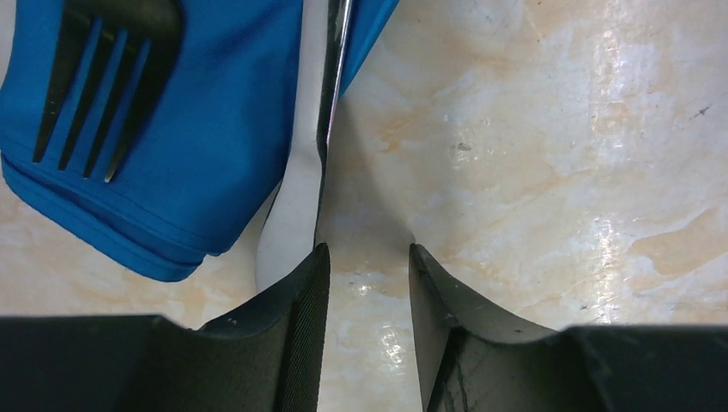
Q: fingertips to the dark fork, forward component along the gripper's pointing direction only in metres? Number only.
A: 0.018
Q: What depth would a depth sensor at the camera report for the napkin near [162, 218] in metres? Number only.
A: 0.114
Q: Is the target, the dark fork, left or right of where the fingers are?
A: left
